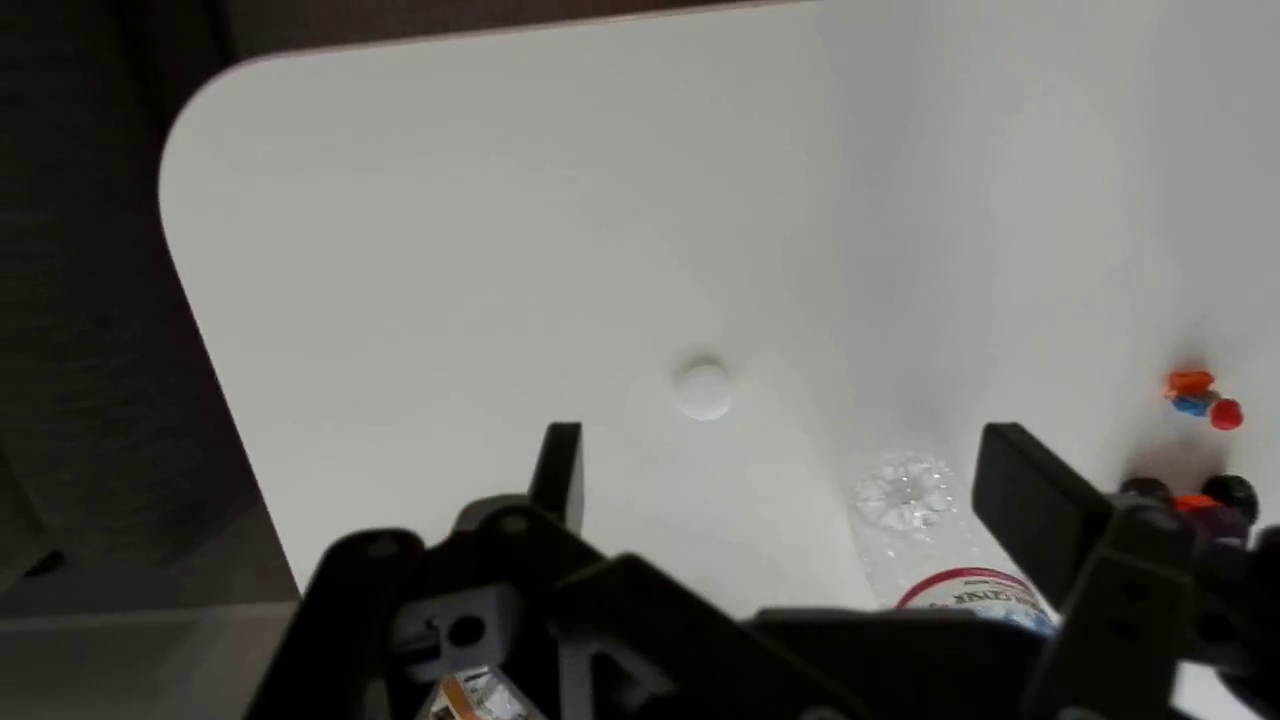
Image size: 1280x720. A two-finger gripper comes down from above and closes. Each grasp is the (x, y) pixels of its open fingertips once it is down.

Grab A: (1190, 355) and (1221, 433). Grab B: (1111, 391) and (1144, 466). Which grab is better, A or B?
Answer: A

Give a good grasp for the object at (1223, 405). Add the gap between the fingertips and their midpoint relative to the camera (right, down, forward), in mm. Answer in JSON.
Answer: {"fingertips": [[1188, 371], [1203, 426]], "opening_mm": 32, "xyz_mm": [257, 16, 343]}

